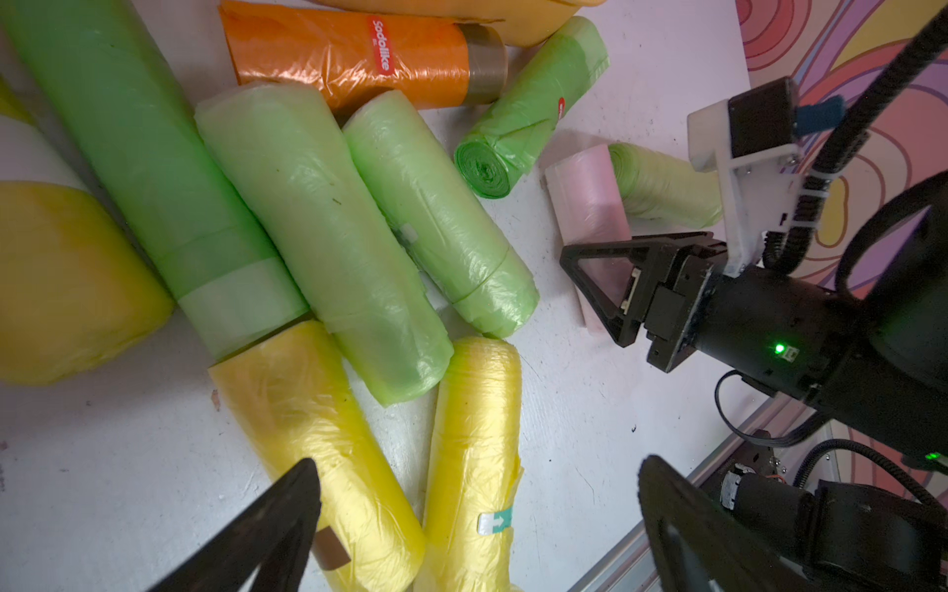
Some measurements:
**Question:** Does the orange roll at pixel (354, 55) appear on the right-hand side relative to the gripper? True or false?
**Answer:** False

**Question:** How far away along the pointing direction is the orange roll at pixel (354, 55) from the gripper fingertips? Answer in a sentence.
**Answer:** Counting only the direction the gripper points, the orange roll at pixel (354, 55) is ahead of the jaw tips by 0.131 m.

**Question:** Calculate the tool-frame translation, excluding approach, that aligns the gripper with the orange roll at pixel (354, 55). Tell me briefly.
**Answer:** It's 0.059 m left and 0.111 m up.

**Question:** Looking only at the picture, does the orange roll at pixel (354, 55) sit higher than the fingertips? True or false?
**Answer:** True.

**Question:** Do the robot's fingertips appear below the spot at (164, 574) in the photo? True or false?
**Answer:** False.

